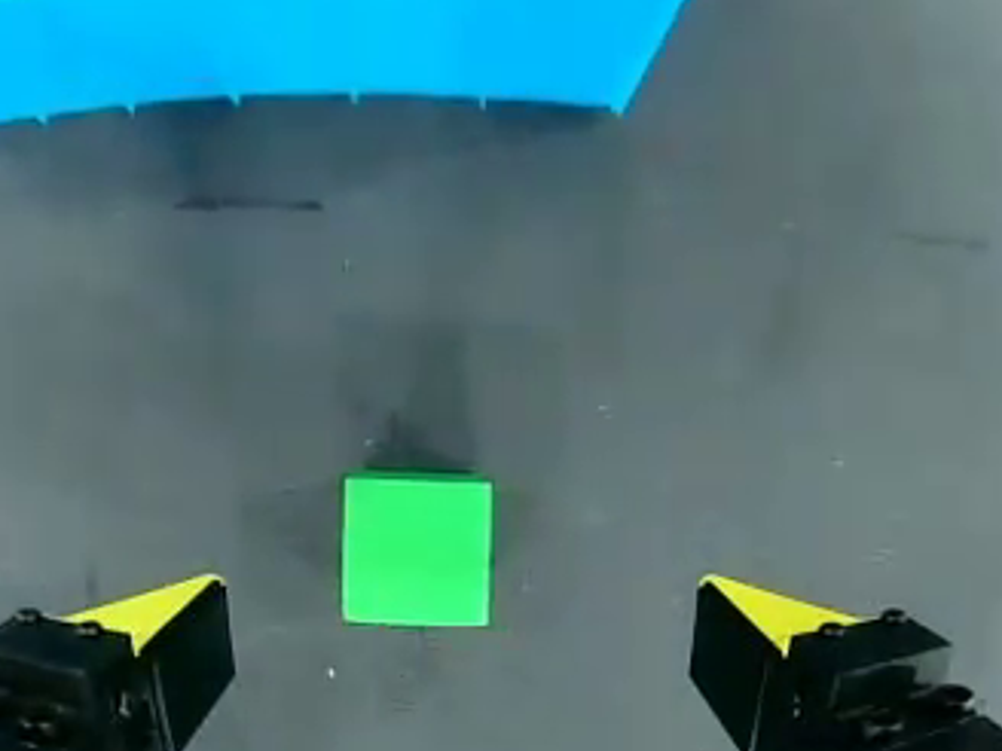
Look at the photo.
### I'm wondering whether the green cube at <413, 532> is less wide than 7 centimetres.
Yes

